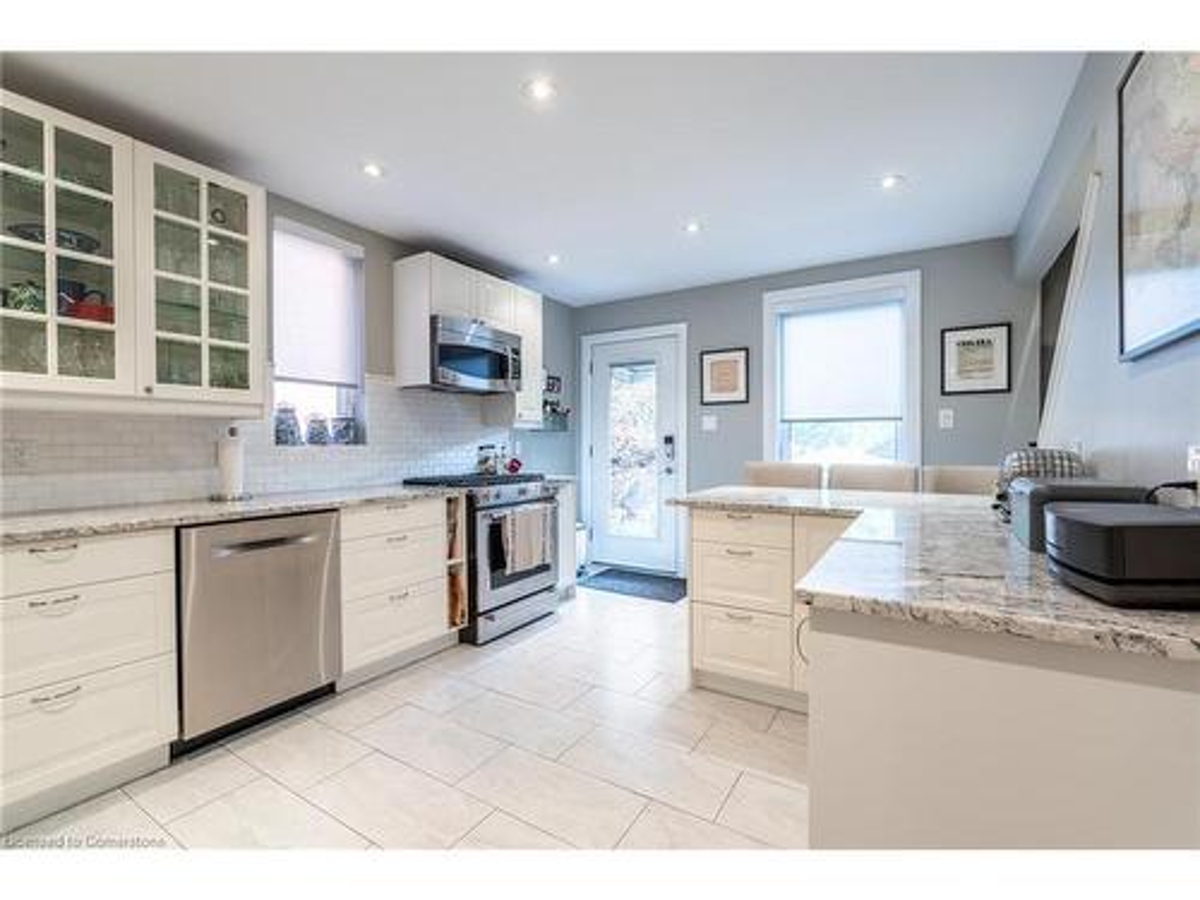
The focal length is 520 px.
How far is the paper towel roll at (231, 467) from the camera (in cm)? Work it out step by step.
Edges: (231, 424), (231, 500)
True size ~ 34.4 cm
Size in pixels = 500 - 424 = 76 px
Depth = focal length * true size / size in pixels = 520 * 34.4 / 76 = 235.4 cm
